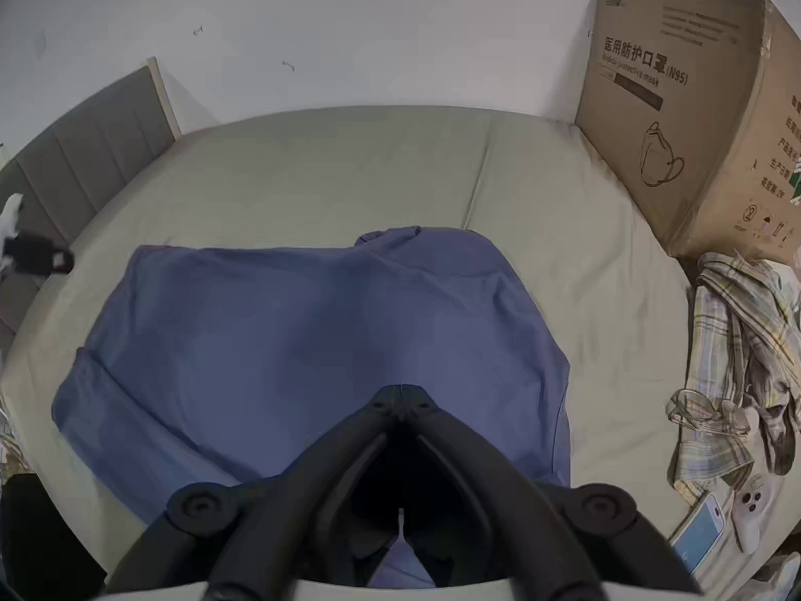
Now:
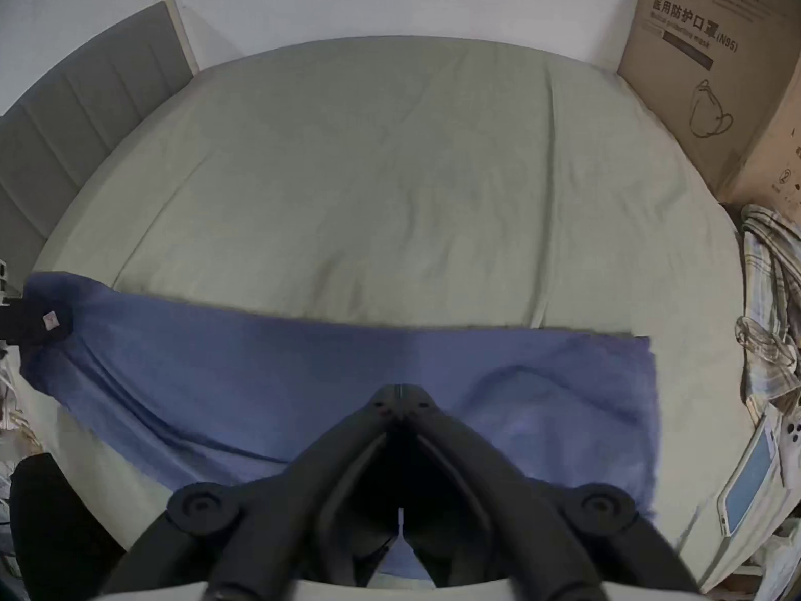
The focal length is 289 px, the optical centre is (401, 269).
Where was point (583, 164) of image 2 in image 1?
[495, 246]
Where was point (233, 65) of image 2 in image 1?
[209, 134]
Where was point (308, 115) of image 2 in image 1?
[250, 205]
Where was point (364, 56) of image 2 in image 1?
[316, 134]
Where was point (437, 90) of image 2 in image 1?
[367, 173]
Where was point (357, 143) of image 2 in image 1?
[280, 239]
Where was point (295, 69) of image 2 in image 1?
[254, 147]
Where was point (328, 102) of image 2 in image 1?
[269, 191]
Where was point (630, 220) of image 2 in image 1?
[535, 305]
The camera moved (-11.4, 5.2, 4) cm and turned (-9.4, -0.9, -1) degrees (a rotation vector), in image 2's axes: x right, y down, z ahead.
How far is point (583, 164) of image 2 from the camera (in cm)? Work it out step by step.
Match in image 1: (495, 246)
Lens distortion: too large to triangulate
Depth ≈ 32.7 cm
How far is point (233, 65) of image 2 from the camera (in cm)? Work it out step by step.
Match in image 1: (209, 134)
Lens distortion: too large to triangulate
Depth ≈ 69.6 cm
